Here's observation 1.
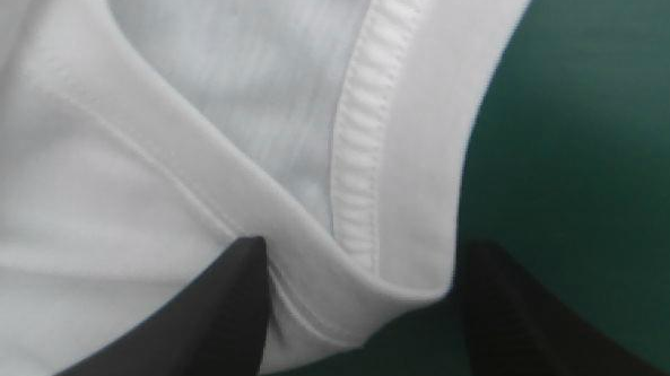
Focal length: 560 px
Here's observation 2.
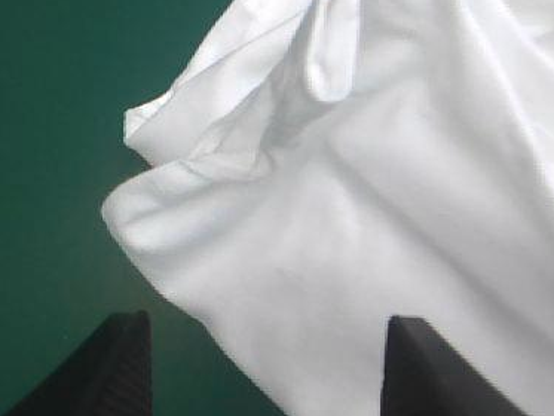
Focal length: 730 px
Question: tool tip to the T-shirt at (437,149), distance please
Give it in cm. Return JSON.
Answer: {"value_cm": 12.0}

